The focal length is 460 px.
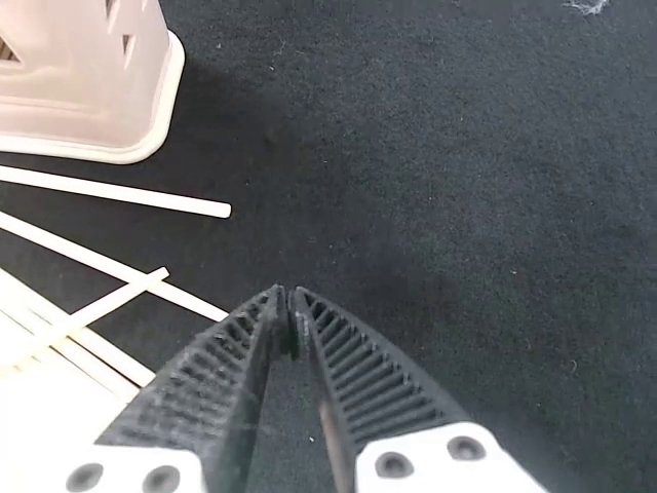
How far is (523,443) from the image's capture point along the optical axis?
16.9 centimetres

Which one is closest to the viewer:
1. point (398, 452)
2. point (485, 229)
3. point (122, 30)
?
point (398, 452)

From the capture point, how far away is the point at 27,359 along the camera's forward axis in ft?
0.567

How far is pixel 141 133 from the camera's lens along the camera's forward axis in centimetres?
19.6

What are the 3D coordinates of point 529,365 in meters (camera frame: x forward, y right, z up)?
(0.179, 0.079, -0.047)

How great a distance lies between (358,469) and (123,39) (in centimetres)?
16.2

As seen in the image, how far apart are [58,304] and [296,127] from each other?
0.122 m

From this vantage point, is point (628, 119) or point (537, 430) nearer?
point (537, 430)

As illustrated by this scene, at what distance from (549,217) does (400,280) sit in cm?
7.2

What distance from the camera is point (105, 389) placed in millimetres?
170

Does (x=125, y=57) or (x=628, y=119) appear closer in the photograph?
(x=125, y=57)

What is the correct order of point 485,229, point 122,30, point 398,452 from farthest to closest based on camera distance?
point 485,229, point 122,30, point 398,452

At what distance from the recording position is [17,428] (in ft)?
0.540

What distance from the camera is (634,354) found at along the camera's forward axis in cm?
18.2

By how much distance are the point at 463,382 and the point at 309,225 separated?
8.6cm

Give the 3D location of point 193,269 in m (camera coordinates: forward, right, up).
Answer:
(0.188, -0.052, -0.012)

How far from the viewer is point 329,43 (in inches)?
9.05

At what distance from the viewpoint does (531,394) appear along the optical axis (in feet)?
0.575

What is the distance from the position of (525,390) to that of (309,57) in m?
0.174

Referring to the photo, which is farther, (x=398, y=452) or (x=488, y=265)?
(x=488, y=265)

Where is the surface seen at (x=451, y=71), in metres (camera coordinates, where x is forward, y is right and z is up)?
(0.226, 0.062, 0.082)

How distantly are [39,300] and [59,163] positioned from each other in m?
0.059

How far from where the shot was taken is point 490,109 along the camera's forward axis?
21.9cm
